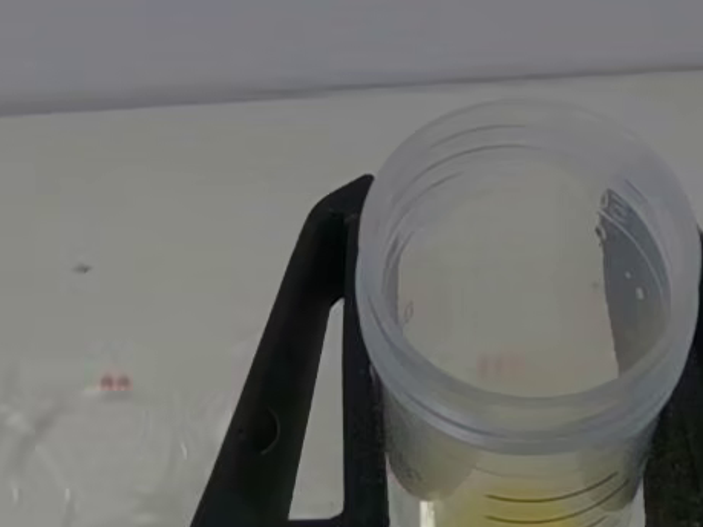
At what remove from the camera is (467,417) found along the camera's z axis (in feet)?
0.299

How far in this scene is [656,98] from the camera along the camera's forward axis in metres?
0.349

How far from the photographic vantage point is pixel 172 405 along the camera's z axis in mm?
290

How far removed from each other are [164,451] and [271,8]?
0.158 metres

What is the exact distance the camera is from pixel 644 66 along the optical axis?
1.172 ft

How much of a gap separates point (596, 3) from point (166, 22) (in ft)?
0.497

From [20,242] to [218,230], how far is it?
0.067 m

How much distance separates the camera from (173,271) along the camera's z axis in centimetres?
32.3

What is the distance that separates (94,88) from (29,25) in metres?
0.032

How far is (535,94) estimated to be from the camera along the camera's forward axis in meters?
0.360

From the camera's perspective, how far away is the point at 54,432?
0.948 ft

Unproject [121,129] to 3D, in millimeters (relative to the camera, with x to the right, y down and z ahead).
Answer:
(-84, -50, 371)

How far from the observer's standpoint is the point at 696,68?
35.9 cm

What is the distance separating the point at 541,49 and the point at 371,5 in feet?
0.210

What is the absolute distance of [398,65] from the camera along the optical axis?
362 mm

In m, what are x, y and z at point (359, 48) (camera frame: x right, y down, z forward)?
(0.004, -0.078, 0.357)

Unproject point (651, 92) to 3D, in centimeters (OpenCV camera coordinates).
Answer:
(11.0, -6.2, 35.1)
